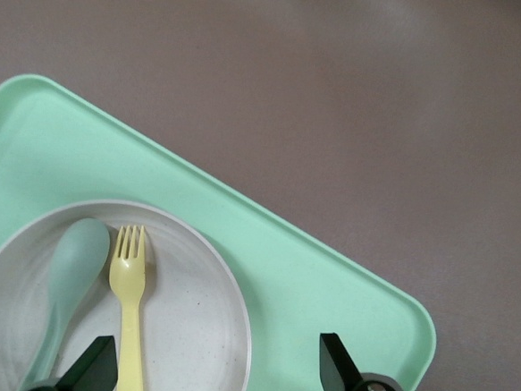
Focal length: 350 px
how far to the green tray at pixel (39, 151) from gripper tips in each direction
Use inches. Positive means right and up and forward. -5.7, +3.8, +4.6
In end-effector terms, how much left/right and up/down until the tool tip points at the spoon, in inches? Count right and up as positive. -3.8, +1.1
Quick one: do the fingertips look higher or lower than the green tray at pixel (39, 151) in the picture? lower
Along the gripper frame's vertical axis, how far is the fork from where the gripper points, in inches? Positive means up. +0.3
